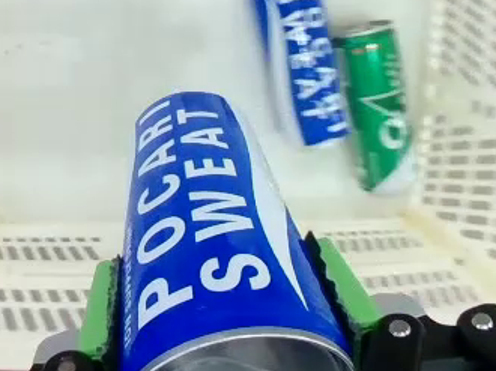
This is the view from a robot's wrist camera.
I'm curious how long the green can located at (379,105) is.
Approximately 11.5 centimetres.
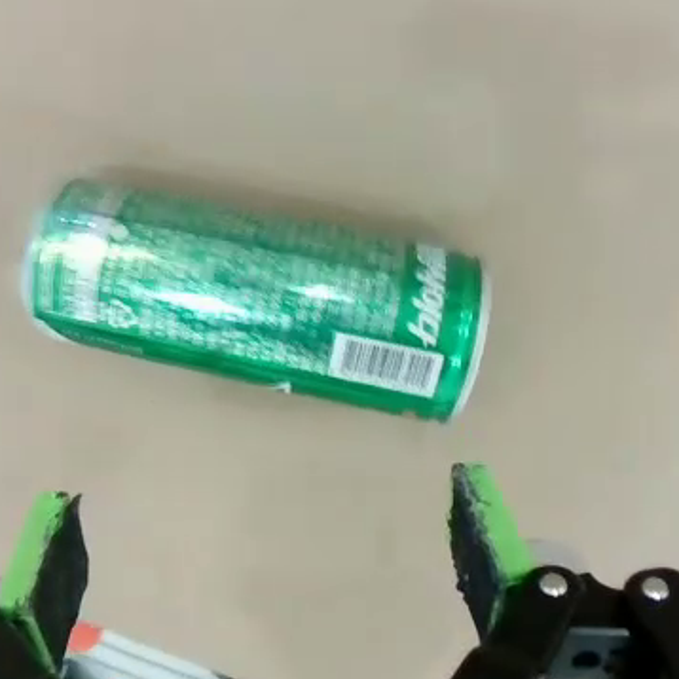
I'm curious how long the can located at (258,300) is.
Approximately 13.1 centimetres.
